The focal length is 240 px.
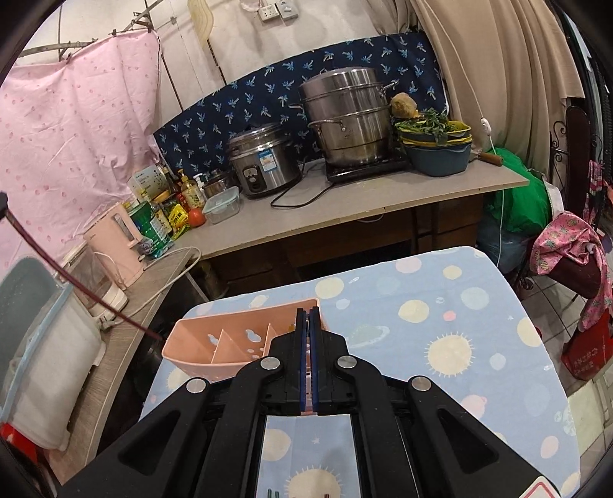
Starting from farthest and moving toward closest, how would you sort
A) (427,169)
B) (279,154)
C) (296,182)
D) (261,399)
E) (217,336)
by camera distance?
(296,182) → (279,154) → (427,169) → (217,336) → (261,399)

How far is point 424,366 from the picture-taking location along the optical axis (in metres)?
0.255

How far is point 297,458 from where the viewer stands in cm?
20.9

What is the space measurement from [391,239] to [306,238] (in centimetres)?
27.5

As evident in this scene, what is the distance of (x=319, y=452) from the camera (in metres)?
0.210

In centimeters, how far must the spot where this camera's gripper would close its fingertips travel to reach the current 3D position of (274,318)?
11.6

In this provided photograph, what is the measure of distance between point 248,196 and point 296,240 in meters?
0.381

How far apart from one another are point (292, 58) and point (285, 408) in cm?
115.0

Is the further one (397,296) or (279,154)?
(279,154)

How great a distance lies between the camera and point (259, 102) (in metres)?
0.890

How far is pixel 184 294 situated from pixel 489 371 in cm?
80.2

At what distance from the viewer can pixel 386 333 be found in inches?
12.55

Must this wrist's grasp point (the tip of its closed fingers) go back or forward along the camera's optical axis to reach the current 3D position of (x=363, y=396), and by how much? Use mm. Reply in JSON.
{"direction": "back", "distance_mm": 70}

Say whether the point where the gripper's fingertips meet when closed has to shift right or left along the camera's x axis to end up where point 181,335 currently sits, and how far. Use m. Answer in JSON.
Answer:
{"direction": "left", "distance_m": 0.160}

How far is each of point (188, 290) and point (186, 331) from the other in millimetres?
507

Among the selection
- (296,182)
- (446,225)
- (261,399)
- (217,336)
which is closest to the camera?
(261,399)

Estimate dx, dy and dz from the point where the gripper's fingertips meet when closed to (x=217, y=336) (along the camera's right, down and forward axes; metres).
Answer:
(-0.113, 0.062, 0.140)

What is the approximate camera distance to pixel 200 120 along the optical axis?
36.89 inches

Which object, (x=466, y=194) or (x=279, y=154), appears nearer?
(x=466, y=194)

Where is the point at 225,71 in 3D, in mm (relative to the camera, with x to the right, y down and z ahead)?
(-420, -939, 872)

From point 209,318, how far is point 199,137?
110.0 cm

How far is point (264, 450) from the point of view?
226 millimetres

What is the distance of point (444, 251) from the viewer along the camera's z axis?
405 millimetres

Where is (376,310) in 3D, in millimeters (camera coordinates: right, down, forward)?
(108, 84, 357)

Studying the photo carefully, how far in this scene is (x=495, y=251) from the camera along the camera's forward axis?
2.430 ft

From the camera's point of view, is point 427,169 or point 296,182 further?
point 296,182

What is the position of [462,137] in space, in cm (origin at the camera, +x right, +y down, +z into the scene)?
(43.4, -33.9, 50.1)
